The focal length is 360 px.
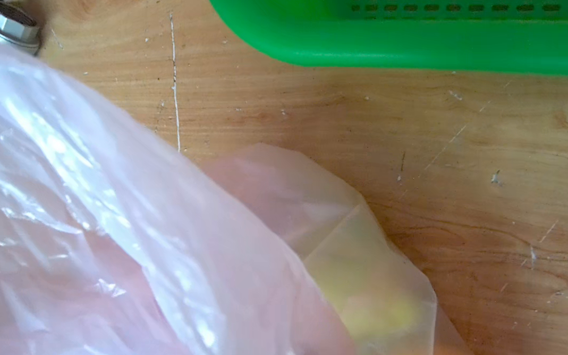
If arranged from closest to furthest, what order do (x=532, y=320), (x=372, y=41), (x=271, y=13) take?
(x=372, y=41)
(x=271, y=13)
(x=532, y=320)

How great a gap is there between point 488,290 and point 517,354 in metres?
0.035

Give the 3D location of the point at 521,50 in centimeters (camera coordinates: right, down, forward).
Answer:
(7.5, -3.7, 11.2)

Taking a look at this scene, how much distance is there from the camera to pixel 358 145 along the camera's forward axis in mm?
230

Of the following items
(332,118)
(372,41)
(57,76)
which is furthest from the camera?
(332,118)

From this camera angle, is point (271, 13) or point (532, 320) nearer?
point (271, 13)

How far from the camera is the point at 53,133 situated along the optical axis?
0.254ft

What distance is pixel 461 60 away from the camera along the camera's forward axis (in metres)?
0.120

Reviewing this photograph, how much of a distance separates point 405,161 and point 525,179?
64 mm

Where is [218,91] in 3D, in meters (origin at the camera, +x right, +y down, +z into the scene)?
(-0.050, -0.060, 0.276)

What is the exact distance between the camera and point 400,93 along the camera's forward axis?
220mm

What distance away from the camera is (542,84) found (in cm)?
18.9

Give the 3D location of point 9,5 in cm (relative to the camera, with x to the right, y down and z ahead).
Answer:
(-25.1, -14.6, 34.0)

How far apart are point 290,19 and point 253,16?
0.016 meters

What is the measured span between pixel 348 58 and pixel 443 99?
0.329ft

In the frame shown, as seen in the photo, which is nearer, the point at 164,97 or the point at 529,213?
the point at 529,213

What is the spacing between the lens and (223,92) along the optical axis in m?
0.274

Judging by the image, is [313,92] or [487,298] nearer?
[487,298]

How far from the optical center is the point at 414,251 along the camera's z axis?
0.214m

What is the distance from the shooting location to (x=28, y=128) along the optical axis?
7.8 cm

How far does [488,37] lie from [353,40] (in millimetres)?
45

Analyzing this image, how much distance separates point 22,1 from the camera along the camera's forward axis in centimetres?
37.6

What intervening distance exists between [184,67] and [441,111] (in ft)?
0.639
